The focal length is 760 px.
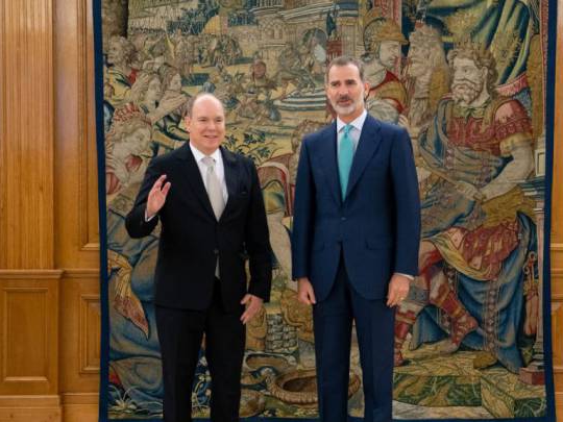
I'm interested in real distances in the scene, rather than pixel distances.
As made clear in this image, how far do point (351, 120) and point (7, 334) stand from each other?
2170 mm

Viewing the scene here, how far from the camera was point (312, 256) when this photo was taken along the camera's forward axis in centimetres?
295

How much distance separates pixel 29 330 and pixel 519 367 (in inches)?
99.6

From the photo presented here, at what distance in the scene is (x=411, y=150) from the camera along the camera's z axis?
9.67 feet

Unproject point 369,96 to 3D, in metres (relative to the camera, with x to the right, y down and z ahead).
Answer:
(0.46, -0.60, 3.95)

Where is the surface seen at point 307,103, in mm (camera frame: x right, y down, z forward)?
(133, -558, 3961)

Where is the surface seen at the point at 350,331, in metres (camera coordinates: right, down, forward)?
(0.27, 0.47, 2.94)

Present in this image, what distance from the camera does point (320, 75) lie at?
395 centimetres

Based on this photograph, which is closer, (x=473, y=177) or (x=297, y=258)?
(x=297, y=258)

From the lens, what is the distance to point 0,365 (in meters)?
3.97

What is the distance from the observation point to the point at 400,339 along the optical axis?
3.96m

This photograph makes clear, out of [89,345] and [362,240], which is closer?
[362,240]

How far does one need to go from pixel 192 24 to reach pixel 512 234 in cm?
199

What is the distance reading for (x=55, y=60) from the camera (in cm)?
399

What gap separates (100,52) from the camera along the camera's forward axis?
13.0ft

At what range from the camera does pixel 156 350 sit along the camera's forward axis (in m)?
4.00

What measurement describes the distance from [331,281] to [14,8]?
2.28 m

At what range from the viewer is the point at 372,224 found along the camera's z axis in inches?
113

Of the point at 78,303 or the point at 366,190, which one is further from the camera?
the point at 78,303

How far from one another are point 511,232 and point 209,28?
6.21 ft

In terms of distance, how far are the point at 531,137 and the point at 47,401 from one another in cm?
283
